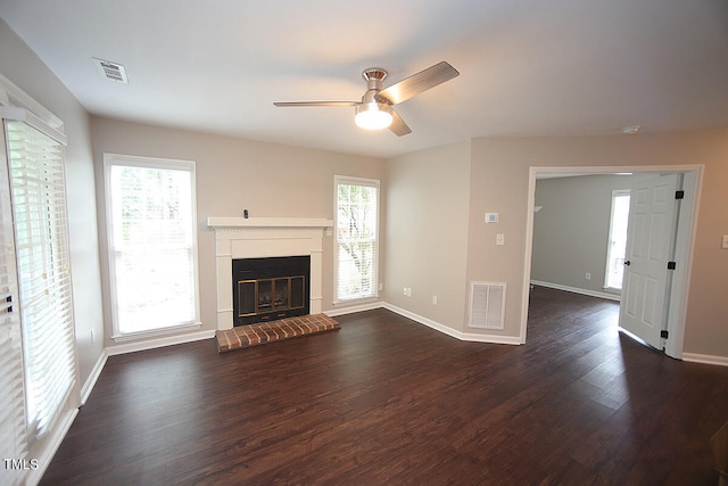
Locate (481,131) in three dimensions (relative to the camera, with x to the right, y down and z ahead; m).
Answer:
(1.31, -1.24, 3.28)

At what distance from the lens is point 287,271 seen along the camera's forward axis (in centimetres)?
414

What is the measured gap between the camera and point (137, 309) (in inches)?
127

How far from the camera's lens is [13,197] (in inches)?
60.2

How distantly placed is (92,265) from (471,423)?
3578 millimetres

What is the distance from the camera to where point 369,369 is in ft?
9.73

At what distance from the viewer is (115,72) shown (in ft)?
6.70

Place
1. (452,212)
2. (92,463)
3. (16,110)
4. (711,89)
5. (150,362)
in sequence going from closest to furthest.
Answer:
(16,110), (92,463), (711,89), (150,362), (452,212)

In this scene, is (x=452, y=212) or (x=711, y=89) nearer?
(x=711, y=89)

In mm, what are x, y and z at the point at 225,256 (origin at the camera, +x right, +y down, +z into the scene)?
(-1723, 170, 3668)

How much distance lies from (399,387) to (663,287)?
3.30 meters

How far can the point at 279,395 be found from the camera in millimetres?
2502

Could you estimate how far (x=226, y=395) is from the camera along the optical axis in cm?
249

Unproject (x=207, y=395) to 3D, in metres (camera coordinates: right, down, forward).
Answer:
(-1.32, 1.29, 2.48)

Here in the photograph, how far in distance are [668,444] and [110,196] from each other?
515cm

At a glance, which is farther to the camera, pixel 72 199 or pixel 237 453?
pixel 72 199

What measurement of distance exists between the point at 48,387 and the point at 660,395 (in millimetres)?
4623

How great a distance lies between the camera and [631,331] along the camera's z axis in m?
3.89

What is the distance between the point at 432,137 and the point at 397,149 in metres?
0.77

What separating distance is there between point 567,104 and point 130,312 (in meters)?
4.70

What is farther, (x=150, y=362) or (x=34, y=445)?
(x=150, y=362)

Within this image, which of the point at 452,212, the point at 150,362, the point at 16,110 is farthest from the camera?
the point at 452,212

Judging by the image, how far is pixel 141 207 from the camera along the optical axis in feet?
10.5
